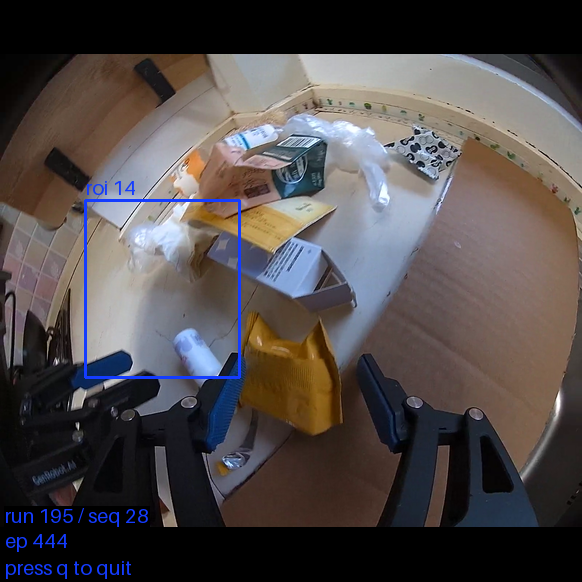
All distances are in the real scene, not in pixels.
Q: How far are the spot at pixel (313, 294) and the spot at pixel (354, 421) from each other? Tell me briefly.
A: Somewhere around 3 in.
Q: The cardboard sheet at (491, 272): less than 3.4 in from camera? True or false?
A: False
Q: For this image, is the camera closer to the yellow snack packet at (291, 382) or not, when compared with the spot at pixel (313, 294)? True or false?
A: True
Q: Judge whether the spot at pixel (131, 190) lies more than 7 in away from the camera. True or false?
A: True
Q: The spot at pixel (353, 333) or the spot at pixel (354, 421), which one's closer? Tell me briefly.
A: The closer one is the spot at pixel (354, 421).
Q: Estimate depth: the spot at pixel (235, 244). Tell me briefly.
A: 6 in or so.
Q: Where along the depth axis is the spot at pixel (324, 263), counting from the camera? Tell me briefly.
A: Estimated at 5 in.
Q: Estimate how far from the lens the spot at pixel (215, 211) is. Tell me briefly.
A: 6 in, roughly.
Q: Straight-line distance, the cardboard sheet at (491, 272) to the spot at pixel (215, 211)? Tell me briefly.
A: Best guess: 8 in.
